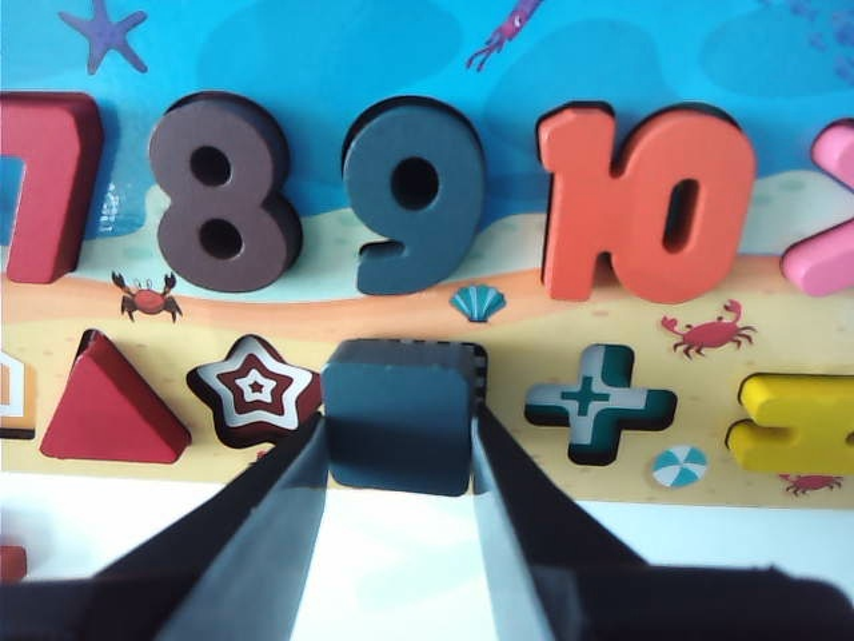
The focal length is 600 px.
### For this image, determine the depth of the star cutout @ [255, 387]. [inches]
6.1 inches

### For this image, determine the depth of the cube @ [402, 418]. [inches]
4.7 inches

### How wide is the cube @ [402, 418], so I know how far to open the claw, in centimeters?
3.0 centimeters

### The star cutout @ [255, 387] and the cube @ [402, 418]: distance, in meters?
0.052 meters

